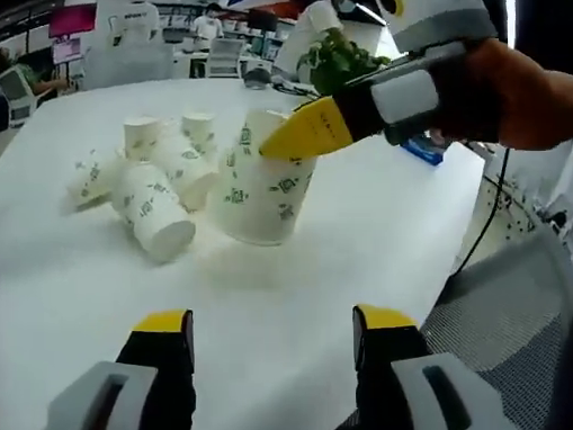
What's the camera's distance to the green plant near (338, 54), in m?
roughly 0.633 meters

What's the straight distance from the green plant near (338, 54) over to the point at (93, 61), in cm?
roughly 98.1 centimeters

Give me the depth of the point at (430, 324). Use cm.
roughly 25.9 centimeters

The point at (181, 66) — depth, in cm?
roughly 216.6 centimeters

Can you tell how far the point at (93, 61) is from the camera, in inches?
roughly 22.9 inches

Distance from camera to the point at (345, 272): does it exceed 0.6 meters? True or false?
false

